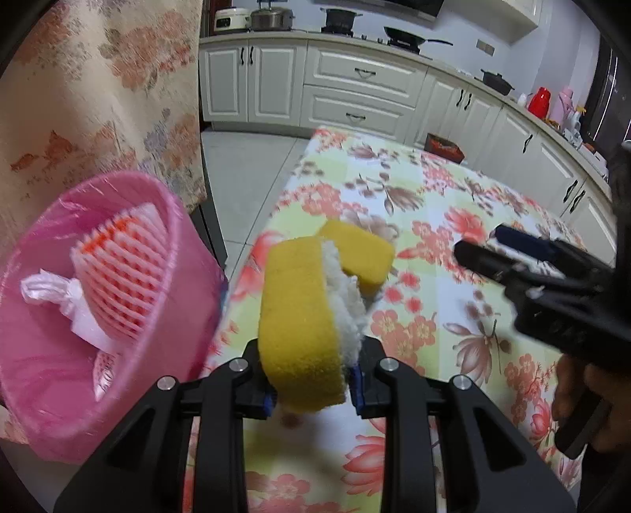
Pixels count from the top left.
From the camera's viewpoint, the farther of the yellow sponge at (299, 319) and the surface at (161, 352) is the surface at (161, 352).
Checking the surface at (288, 146) against the floral tablecloth at (434, 220), the one with less depth is the floral tablecloth at (434, 220).
A string stretched from the floral tablecloth at (434, 220) to the yellow sponge at (299, 319) would measure 26.9 cm.
Measured from the camera, the surface at (382, 313) is 19.7 cm away.
The distance from the camera to the surface at (209, 137) is 156.1 cm.
The camera's distance to the surface at (487, 379) comes out to 16.2 cm.
Weighing the surface at (344, 333) against the surface at (121, 202) for camera distance, the nearer is the surface at (344, 333).
